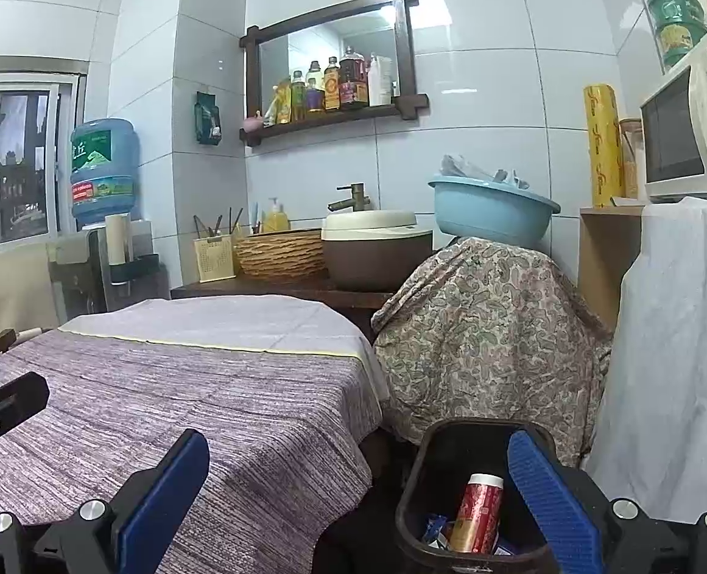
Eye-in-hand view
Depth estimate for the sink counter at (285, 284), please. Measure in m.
1.042
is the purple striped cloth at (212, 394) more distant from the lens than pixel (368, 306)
nope
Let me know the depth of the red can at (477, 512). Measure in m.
0.498
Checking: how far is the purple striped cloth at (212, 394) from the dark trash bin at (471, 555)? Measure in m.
0.340
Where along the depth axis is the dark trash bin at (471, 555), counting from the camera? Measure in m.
0.308
